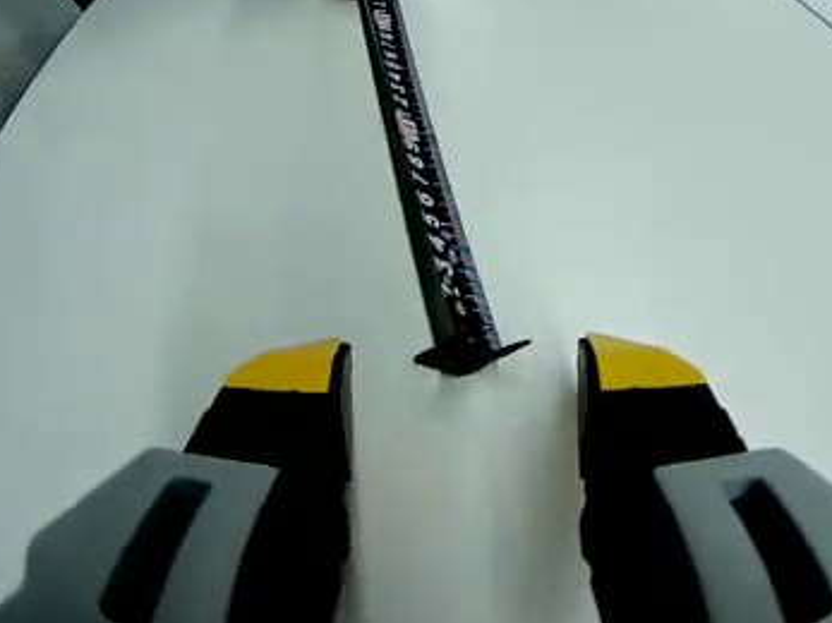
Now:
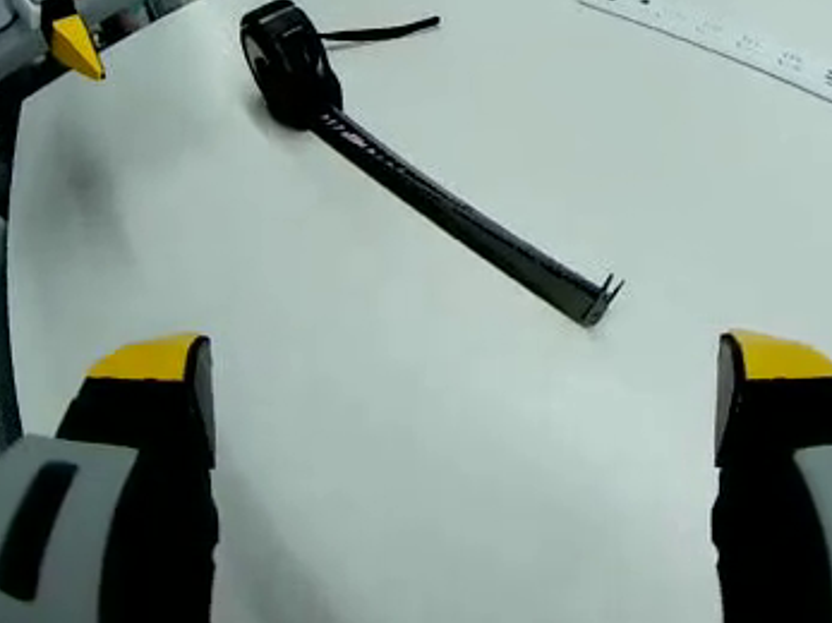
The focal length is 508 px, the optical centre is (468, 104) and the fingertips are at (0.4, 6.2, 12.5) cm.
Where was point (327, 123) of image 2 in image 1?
out of view
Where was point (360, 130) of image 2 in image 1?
[397, 13]
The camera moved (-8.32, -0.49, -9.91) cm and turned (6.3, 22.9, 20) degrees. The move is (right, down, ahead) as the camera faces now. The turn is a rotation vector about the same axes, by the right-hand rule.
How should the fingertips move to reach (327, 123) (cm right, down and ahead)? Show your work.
Match in image 1: out of view, so can't triangulate
Depth by eye ≈ 35.9 cm
Right of the camera ≈ -10.2 cm
Down from the camera ≈ 1.4 cm
Offset = (right, down, depth) − fingertips = (-10.2, 1.4, 35.9) − (0.4, 6.2, 12.5) = (-10.6, -4.8, 23.4) cm
Between the fingers? no
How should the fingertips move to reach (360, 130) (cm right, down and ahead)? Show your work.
Match in image 1: (397, 13)
Lens distortion: small
Corrected for the turn = (397, 13) rotated by (-6.3, -22.9, -20) degrees = (148, 133)
Shift in x = 148 − 360 = -212 px
Pixels from centre = 148 − 468 = -320 px
Depth = (focal length × move right − pixels from centre × move ahead) ÷ shift = (508 × (-8.32) − (-320) × (-9.91)) ÷ (-212) = (-4226.56 − 3171.2) ÷ (-212) = -7397.76 ÷ (-212) = 34.9 cm
Right of the camera = (x − centre x) × depth ÷ focal length = (360 − 468) × 34.9 ÷ 508 = -7.4 cm
Down from the camera = (y − centre y) × depth ÷ focal length = (130 − 104) × 34.9 ÷ 508 = 1.8 cm
Offset = (right, down, depth) − fingertips = (-7.4, 1.8, 34.9) − (0.4, 6.2, 12.5) = (-7.8, -4.4, 22.4) cm
Between the fingers? no
